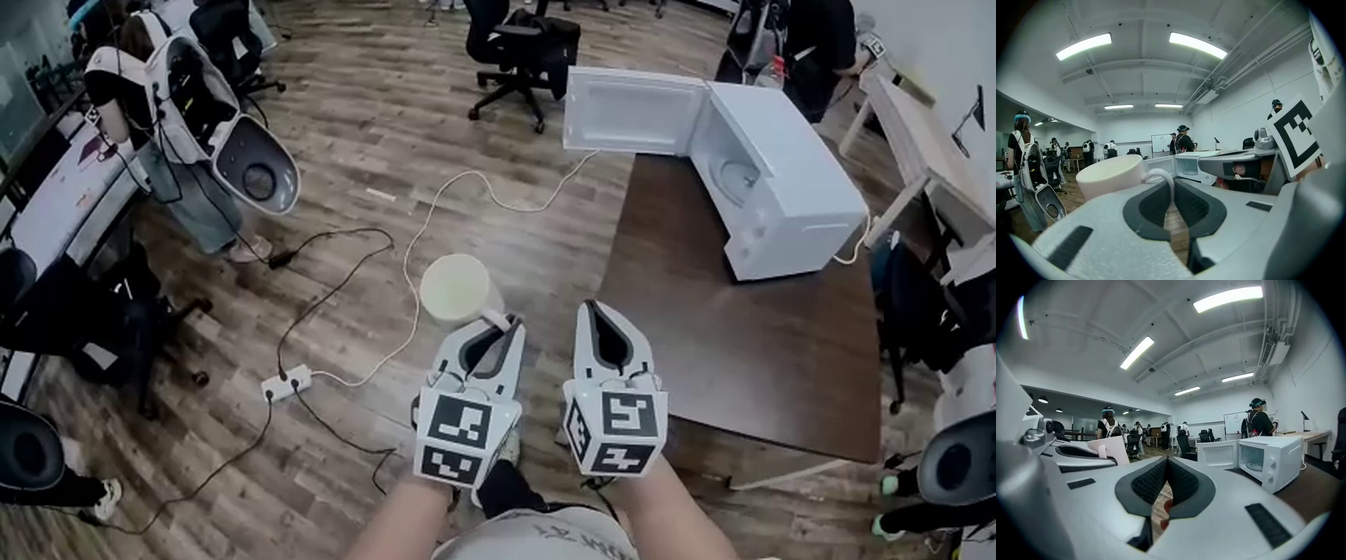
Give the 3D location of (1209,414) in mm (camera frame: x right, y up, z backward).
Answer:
(2137, 153, -4128)

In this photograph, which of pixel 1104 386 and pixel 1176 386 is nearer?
pixel 1104 386

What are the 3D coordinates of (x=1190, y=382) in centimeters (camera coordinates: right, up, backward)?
(101.9, 166.4, -362.6)

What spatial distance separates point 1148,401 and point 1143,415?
2.17 meters

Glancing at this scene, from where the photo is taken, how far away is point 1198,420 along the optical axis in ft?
14.67

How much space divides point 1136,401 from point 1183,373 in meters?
2.42

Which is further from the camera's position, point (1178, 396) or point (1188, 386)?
point (1178, 396)

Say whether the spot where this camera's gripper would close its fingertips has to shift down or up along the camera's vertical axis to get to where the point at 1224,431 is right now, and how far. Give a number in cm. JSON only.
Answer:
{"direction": "down", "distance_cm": 61.5}

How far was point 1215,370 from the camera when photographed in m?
2.92

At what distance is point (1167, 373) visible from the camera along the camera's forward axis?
10.602ft

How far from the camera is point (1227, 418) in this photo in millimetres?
3268

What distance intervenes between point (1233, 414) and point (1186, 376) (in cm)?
270.2

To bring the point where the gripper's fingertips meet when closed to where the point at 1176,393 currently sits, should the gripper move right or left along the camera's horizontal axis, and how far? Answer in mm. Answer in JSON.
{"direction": "right", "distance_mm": 362}

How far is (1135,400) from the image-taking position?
139.77 inches

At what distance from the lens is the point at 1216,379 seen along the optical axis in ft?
10.88

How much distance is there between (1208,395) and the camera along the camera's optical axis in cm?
421.3

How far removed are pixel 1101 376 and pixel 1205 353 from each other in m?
3.77

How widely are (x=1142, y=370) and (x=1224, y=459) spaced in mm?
3650

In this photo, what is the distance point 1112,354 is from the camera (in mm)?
1981

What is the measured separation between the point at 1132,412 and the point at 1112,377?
352.4cm

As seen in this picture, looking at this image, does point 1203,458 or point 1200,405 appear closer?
point 1203,458

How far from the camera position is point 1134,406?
3.51 m

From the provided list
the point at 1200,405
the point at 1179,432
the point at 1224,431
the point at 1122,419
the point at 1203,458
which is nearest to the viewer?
the point at 1203,458

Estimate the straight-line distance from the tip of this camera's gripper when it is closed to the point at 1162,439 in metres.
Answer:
4.92

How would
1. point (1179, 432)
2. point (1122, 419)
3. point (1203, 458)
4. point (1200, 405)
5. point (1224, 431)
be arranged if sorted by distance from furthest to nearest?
point (1122, 419)
point (1200, 405)
point (1224, 431)
point (1179, 432)
point (1203, 458)

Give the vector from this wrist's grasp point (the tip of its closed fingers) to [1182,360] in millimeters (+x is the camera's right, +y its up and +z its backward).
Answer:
(469, 2076, -2453)

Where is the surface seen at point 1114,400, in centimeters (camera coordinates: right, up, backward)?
(-210.1, 65.8, -283.0)
